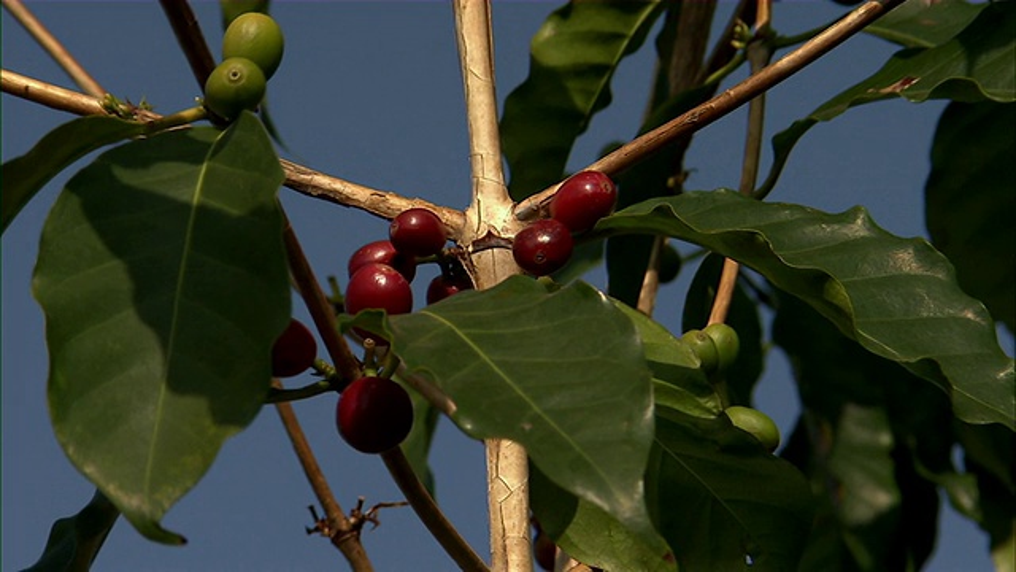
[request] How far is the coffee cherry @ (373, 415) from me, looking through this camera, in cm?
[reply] 37.7 centimetres.
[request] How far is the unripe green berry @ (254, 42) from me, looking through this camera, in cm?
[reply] 40.5 centimetres.
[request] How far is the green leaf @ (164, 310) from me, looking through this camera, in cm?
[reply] 35.9 centimetres.
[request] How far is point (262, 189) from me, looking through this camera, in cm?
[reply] 36.9 centimetres.
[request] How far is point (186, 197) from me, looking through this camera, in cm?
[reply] 37.6 centimetres.
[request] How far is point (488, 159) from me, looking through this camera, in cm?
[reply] 44.0 centimetres.
